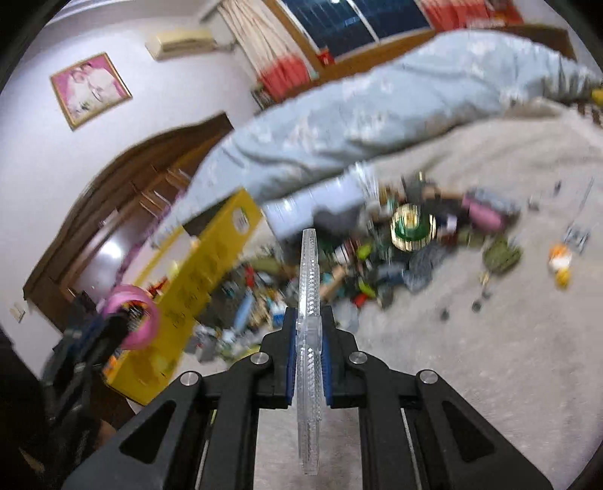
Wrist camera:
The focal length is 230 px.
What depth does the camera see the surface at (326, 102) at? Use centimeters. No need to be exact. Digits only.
56
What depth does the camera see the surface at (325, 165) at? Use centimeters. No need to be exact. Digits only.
49
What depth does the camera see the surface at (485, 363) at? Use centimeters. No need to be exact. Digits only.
11
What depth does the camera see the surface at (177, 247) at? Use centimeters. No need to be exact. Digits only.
65
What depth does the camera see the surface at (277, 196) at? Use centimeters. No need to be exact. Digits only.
58
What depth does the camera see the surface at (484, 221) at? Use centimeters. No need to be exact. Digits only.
18
